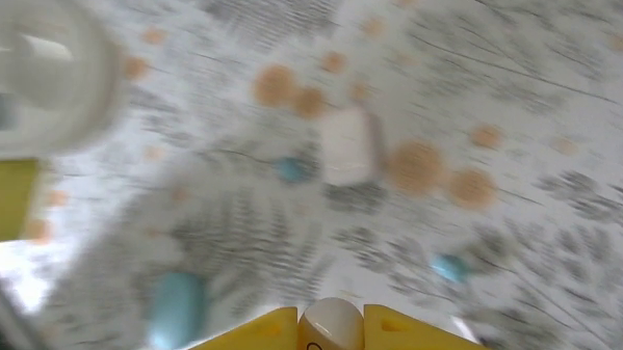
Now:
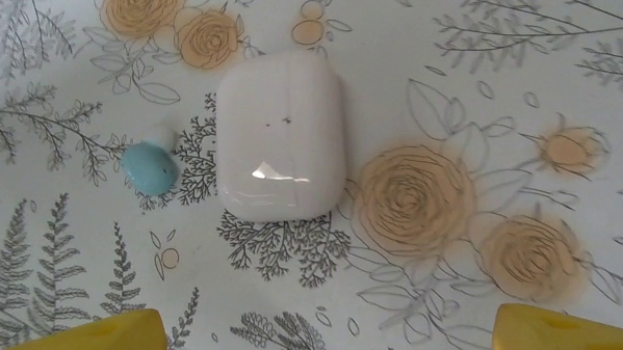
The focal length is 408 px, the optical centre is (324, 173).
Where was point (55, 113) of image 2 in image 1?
[236, 148]
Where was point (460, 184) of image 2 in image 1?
[434, 159]
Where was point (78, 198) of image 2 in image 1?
[254, 187]
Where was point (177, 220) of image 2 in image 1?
[303, 191]
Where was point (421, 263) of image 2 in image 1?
[418, 197]
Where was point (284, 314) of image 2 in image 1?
[357, 227]
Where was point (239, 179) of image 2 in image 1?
[331, 166]
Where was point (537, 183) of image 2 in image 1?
[469, 154]
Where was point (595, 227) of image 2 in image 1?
[497, 171]
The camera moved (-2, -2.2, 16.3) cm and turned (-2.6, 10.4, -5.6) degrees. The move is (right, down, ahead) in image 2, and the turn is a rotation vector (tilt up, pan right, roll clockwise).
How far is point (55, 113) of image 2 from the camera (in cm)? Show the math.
Same point in image 1: (236, 148)
Lens distortion: small
With the camera's turn undone = (236, 148) rotated by (2.6, -10.4, 5.6) degrees = (158, 115)
Disparity in x = 158 - 55 = 103 px
Pixels from centre = 158 - 324 = -166 px
Depth = (focal length × move right - pixels from centre × move ahead) / disparity = (408 × (-2) - (-166) × 16.3) / 103 = (-816 - (-2705.8)) / 103 = 1889.8 / 103 = 18.3 cm
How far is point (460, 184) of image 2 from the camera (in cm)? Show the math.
Same point in image 1: (434, 159)
Lens distortion: small
With the camera's turn undone = (434, 159) rotated by (2.6, -10.4, 5.6) degrees = (359, 148)
Disparity in x = 359 - 460 = -101 px
Pixels from centre = 359 - 324 = 35 px
Depth = (focal length × move right - pixels from centre × move ahead) / disparity = (408 × (-2) - 35 × 16.3) / (-101) = (-816 - 570.5) / (-101) = -1386.5 / (-101) = 13.7 cm
